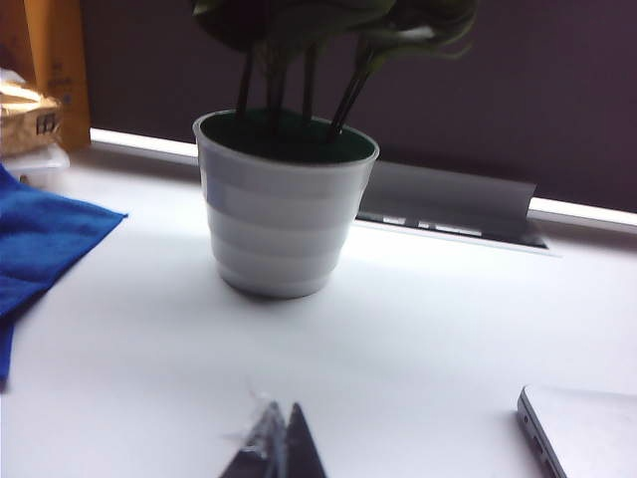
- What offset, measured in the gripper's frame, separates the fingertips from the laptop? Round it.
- Right by 17 centimetres / down by 16 centimetres / forward by 13 centimetres.
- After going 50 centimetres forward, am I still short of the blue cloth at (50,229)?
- No.
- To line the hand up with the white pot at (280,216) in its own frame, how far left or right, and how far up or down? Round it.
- Left by 3 centimetres / down by 7 centimetres.
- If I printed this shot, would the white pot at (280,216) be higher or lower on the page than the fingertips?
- Higher.
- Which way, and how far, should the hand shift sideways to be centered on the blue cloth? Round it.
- Left by 26 centimetres.
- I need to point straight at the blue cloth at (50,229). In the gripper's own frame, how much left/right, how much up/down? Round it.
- Left by 26 centimetres / down by 12 centimetres.
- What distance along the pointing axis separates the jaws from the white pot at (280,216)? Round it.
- 25 centimetres.
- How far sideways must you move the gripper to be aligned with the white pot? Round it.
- Left by 3 centimetres.
